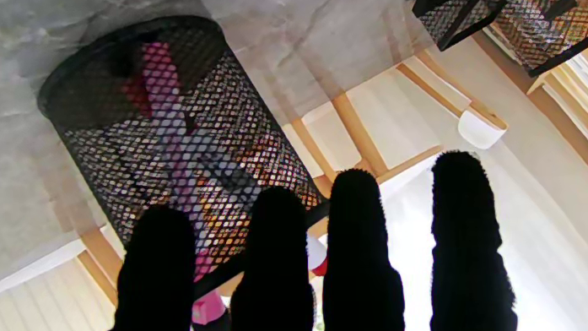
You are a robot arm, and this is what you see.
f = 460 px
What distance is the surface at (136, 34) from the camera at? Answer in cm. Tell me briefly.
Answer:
The distance from the camera to the surface at (136, 34) is 17.9 cm.
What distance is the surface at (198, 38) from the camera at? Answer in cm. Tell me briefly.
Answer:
The distance from the camera to the surface at (198, 38) is 19.7 cm.
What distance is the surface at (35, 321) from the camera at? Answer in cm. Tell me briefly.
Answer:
The distance from the camera to the surface at (35, 321) is 44.7 cm.
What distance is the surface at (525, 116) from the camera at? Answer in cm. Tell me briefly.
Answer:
The distance from the camera to the surface at (525, 116) is 49.0 cm.
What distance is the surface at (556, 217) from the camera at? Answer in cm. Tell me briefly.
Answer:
The distance from the camera to the surface at (556, 217) is 44.4 cm.
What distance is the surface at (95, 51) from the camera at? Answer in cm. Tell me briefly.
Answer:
The distance from the camera to the surface at (95, 51) is 17.7 cm.
